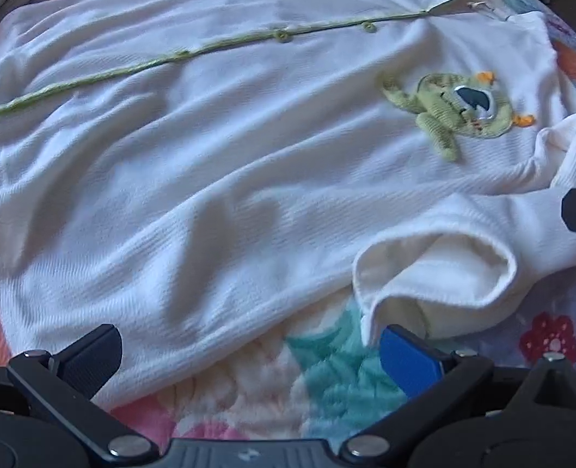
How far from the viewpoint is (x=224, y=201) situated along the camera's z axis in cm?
23.1

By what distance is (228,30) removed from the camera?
36.0 centimetres

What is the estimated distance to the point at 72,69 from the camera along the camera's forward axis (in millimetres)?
305

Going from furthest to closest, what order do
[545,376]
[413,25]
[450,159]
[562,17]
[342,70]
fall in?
[562,17] → [413,25] → [342,70] → [450,159] → [545,376]

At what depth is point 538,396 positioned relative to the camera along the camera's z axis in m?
0.07

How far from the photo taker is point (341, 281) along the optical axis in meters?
0.22

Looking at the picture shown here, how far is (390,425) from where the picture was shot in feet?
0.22

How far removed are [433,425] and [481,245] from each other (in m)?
0.12

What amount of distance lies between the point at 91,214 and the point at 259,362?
13.6 centimetres

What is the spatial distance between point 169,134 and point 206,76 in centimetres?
7.6

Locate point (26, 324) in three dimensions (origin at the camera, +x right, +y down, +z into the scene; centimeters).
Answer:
(-14.5, 5.1, 19.0)

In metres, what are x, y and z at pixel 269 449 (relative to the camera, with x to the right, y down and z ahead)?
(-0.002, 0.035, 0.060)

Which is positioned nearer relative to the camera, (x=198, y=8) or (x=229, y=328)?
(x=229, y=328)

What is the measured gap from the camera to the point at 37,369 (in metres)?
0.08

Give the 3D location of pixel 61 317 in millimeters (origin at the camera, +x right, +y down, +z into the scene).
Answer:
(-122, 46, 193)

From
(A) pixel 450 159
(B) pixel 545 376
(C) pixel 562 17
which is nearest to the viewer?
(B) pixel 545 376

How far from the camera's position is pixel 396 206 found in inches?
9.92

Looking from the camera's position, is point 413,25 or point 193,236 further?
point 413,25

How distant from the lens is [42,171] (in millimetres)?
228

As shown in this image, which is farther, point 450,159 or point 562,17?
point 562,17

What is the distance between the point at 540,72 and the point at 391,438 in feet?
1.51

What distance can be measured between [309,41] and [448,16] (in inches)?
8.70

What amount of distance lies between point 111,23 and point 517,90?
0.43 meters
